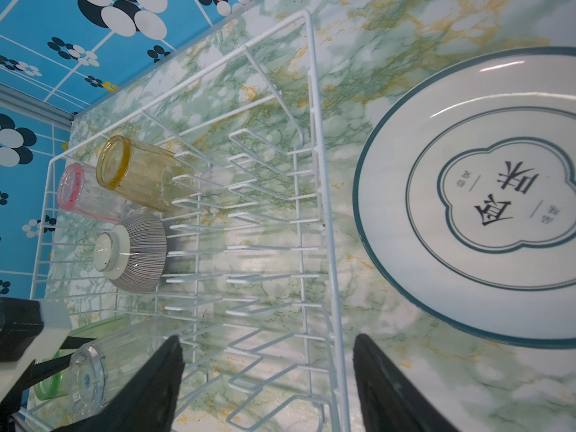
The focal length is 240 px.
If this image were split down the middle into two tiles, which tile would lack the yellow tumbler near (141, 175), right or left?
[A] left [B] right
B
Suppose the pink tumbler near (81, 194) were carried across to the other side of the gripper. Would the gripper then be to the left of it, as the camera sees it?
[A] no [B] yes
B
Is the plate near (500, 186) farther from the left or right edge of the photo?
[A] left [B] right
A
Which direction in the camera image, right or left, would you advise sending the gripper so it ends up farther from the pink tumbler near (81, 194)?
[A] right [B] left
A
